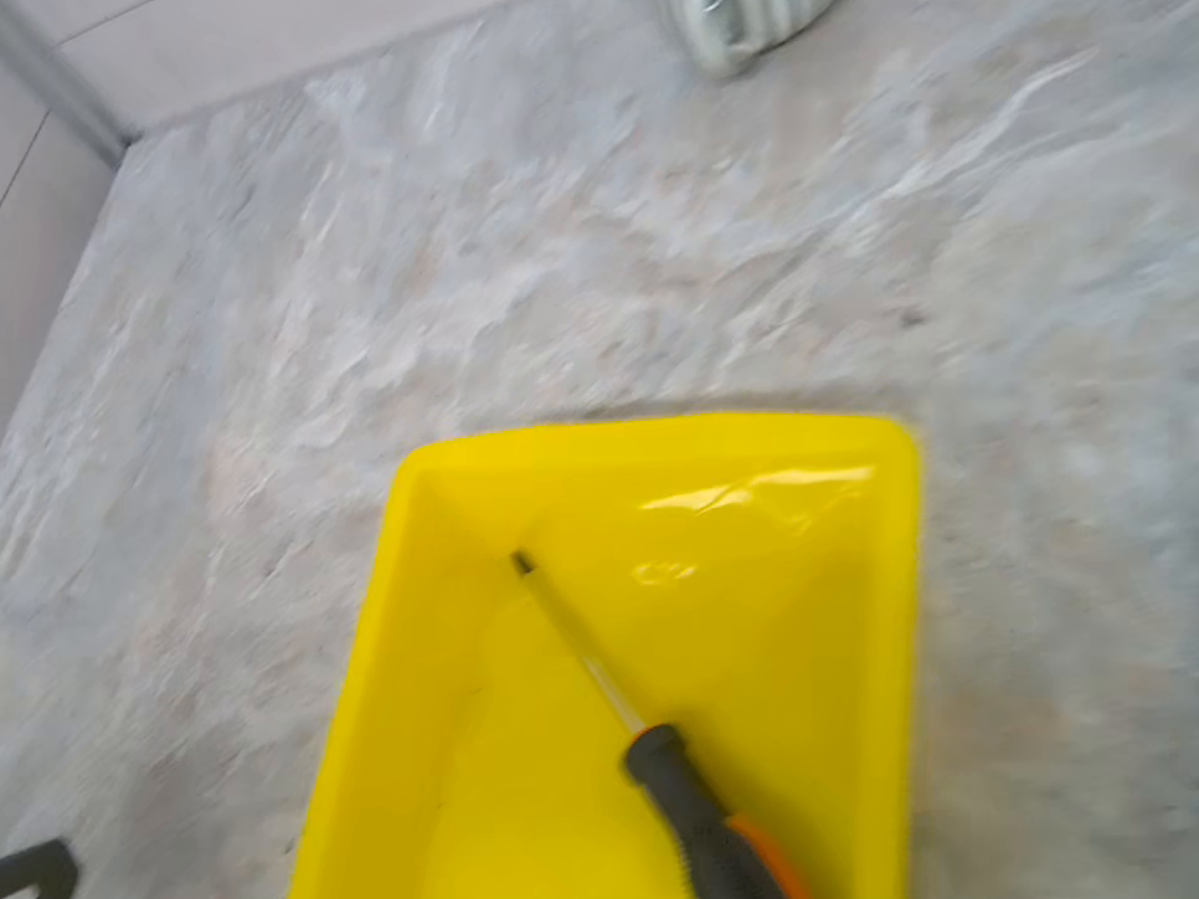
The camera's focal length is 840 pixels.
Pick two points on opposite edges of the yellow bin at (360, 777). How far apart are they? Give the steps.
Real size ≈ 18.7 cm
Edge pixels: (306, 816), (908, 834)
Size in the image = sqrt((908 - 306)^2 + (834 - 816)^2) = 602 px
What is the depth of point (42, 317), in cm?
69.0
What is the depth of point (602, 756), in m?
0.313
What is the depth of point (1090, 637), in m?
0.261
